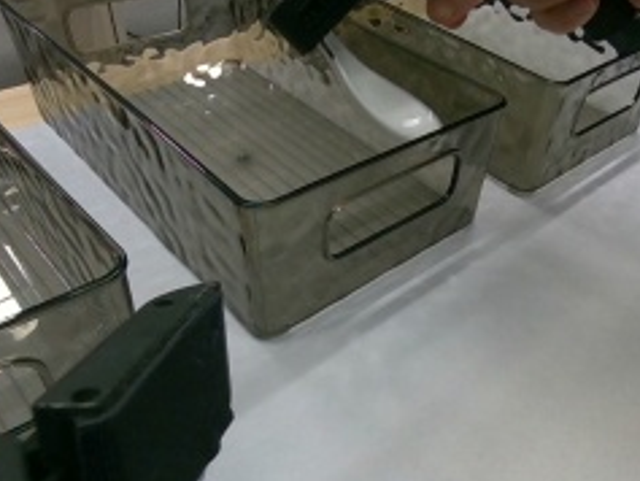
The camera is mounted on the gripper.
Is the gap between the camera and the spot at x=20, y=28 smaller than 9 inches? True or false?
False
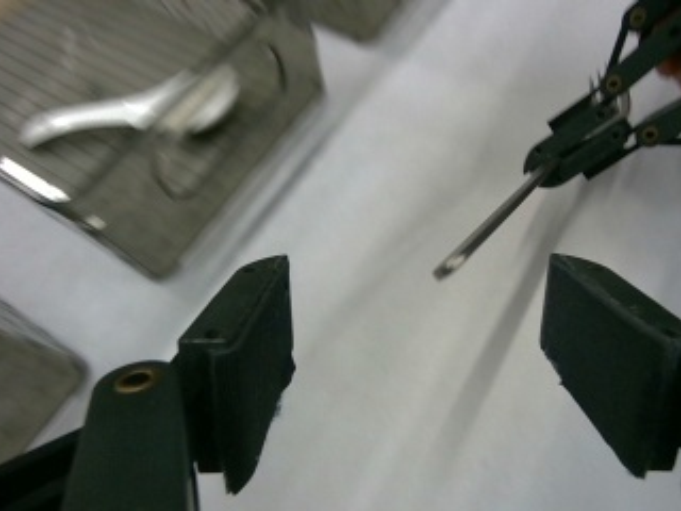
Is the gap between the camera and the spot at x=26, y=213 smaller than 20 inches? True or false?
True
